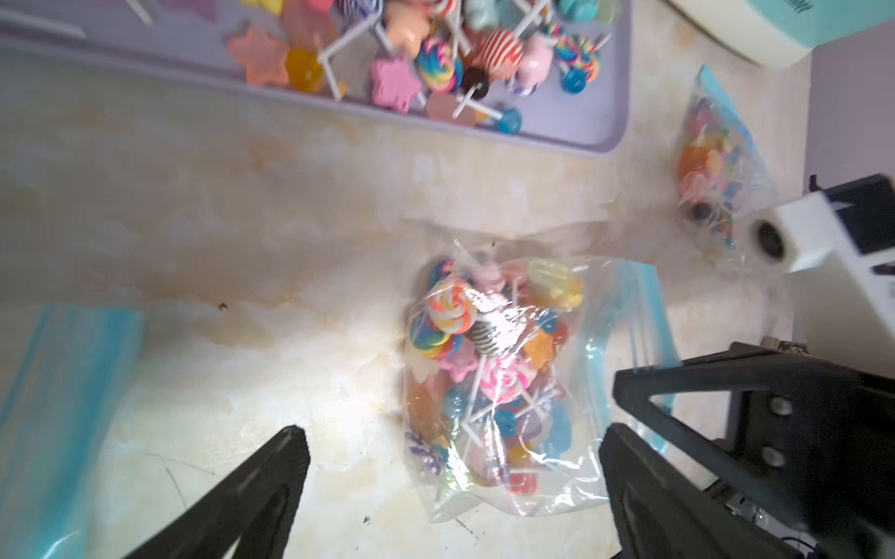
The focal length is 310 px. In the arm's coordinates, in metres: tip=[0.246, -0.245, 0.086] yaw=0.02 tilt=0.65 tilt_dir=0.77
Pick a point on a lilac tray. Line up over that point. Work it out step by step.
Lilac tray: at (178, 49)
Where the gripper would land: (377, 369)
Offset right in the picture ≈ -0.075 m
Offset up in the picture ≈ 0.126 m
Picture right, in the arm's axes = (cos(yaw), sin(yaw)) = (cos(0.02), sin(0.02)) = (1.000, 0.020)
Picture up, in the arm's axes = (-sin(yaw), cos(yaw)) = (-0.020, 1.000)
Move = offset right × picture right + offset up × picture up = -0.075 × (1.000, 0.020) + 0.126 × (-0.020, 1.000) = (-0.078, 0.124) m
New position = tip + move = (0.246, -0.245) + (-0.078, 0.124) = (0.168, -0.121) m
Distance to move = √((-0.078)² + 0.124²) = 0.146 m
Lined up before moving (within 0.02 m)? 0.146 ≥ 0.02, so no
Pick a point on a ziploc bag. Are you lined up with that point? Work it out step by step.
Ziploc bag: at (526, 330)
Where the gripper would land: (377, 369)
Offset right in the picture ≈ 0.075 m
Offset up in the picture ≈ 0.015 m
Picture right, in the arm's axes = (cos(yaw), sin(yaw)) = (cos(0.02), sin(0.02)) = (1.000, 0.020)
Picture up, in the arm's axes = (-sin(yaw), cos(yaw)) = (-0.020, 1.000)
Move = offset right × picture right + offset up × picture up = 0.075 × (1.000, 0.020) + 0.015 × (-0.020, 1.000) = (0.075, 0.017) m
New position = tip + move = (0.246, -0.245) + (0.075, 0.017) = (0.321, -0.228) m
Distance to move = √(0.075² + 0.017²) = 0.077 m
Lined up (within 0.02 m)? 0.077 ≥ 0.02, so no
